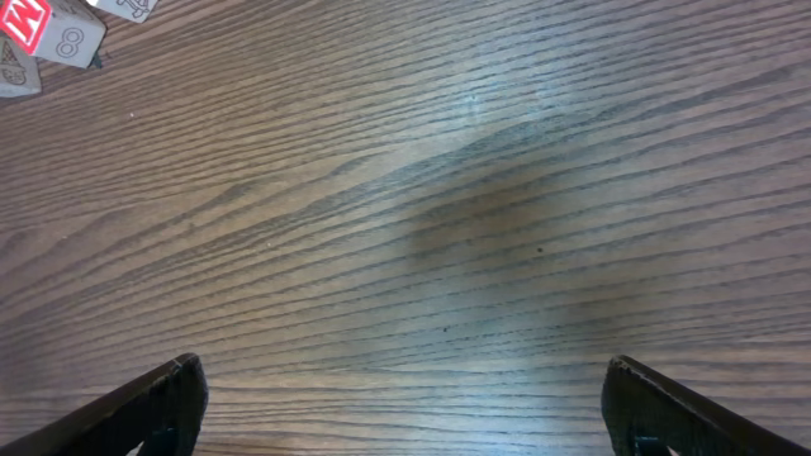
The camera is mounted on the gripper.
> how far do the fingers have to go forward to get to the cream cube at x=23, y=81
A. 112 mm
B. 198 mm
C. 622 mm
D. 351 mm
B
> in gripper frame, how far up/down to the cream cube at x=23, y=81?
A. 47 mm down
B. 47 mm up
B
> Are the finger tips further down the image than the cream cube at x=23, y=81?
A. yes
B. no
A
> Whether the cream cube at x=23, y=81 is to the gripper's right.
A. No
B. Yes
A
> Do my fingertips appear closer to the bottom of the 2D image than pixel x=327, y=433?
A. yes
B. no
B
